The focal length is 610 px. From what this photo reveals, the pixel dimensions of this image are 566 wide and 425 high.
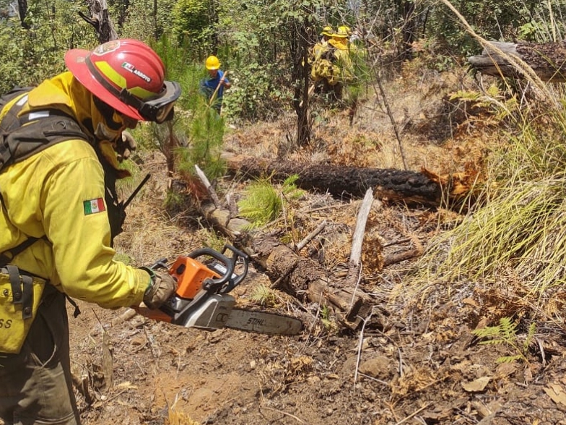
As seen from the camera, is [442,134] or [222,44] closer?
[442,134]

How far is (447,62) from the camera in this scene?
9.28 metres

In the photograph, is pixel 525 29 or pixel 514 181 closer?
pixel 514 181

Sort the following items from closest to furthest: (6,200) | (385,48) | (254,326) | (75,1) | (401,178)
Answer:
1. (6,200)
2. (254,326)
3. (401,178)
4. (385,48)
5. (75,1)

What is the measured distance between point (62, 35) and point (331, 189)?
9469 mm

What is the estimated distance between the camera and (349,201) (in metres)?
5.64

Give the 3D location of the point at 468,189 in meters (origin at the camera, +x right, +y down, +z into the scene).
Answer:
(1.41, -0.17, 4.58)

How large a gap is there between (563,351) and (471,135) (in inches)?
137

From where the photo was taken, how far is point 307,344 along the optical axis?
385 centimetres

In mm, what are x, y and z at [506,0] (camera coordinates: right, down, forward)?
(2986, -2831, 7973)

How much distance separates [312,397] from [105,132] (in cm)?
187

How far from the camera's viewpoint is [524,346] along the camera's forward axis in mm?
3132

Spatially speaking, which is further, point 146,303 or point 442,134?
point 442,134

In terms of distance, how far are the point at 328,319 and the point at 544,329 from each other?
1275 mm

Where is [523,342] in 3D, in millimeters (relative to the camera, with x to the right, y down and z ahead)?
(1261, 681, 3182)

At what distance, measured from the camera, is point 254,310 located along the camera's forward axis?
118 inches

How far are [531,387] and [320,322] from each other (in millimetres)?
1423

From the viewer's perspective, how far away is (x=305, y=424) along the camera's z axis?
3266mm

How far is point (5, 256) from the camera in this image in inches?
95.6

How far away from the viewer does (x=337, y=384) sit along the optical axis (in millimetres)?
3461

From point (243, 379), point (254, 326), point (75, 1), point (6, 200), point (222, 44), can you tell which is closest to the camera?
point (6, 200)

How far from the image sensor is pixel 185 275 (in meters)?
2.67

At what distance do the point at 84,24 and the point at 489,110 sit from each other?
10.6 metres
